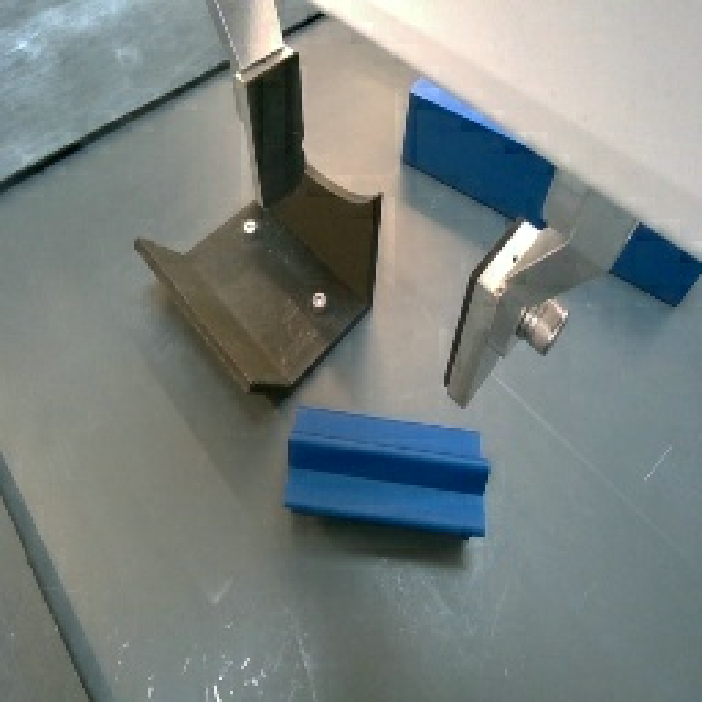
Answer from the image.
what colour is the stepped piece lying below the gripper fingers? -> bright blue
How far is the dark olive-brown fixture at (278, 289) from the spot at pixel (72, 621)? -> 0.183 m.
From where the camera stands, is the dark olive-brown fixture at (278, 289) or the spot at pixel (415, 182) closer? -> The dark olive-brown fixture at (278, 289).
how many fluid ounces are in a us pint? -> 16 fluid ounces
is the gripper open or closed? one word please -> open
Which is farther away in this picture, the spot at pixel (300, 459) or the spot at pixel (26, 352)? -> The spot at pixel (26, 352).
Figure out the depth difference between the spot at pixel (176, 34) and the closer spot at pixel (579, 409) -> 0.139 m.
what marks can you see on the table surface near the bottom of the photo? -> there are pale scratches and scuffs on the grey surface.
